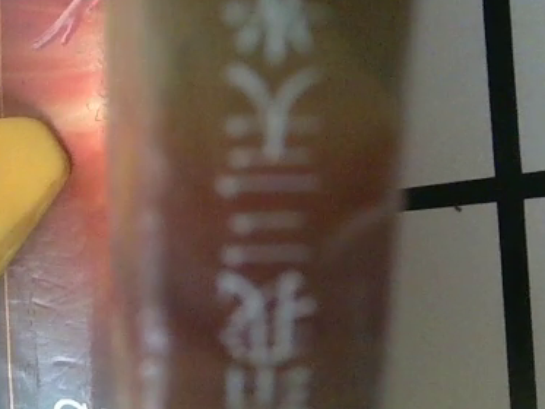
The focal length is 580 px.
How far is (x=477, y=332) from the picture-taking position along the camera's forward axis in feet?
0.316

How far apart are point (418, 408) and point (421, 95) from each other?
0.054m

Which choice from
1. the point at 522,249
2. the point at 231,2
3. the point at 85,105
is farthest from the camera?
the point at 85,105

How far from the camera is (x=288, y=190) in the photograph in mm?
48

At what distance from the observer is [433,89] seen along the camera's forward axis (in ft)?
0.334

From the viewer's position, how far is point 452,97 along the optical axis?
0.100 m

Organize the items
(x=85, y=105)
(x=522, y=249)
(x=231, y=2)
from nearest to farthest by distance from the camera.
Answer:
(x=231, y=2), (x=522, y=249), (x=85, y=105)

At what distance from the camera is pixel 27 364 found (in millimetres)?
128

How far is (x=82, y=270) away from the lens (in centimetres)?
12.5

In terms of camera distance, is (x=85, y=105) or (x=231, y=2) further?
(x=85, y=105)

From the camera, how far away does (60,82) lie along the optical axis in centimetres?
12.3

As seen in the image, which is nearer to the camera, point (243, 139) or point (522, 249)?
point (243, 139)

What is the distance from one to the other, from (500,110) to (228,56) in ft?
0.207

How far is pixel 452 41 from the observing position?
100 mm

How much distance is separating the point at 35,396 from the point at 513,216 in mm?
108

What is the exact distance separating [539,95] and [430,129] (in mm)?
17

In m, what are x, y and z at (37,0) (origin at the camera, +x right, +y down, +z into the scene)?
(-0.050, -0.043, 0.122)

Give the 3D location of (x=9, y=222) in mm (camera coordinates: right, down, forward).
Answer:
(-52, 3, 110)

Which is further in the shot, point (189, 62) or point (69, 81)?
point (69, 81)

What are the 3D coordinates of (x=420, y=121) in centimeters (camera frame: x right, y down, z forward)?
(2.5, -1.4, 10.3)

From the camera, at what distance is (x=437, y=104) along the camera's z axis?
0.333 feet

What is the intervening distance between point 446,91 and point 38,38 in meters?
0.084
